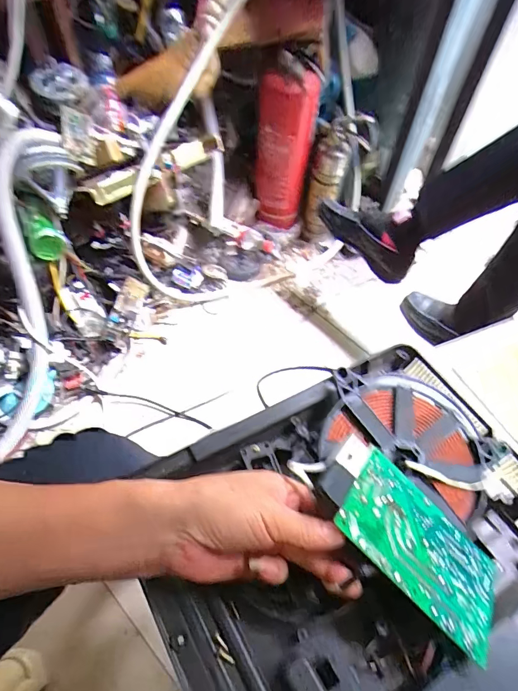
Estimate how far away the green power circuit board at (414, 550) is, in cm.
32.9
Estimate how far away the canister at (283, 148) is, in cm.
108.6
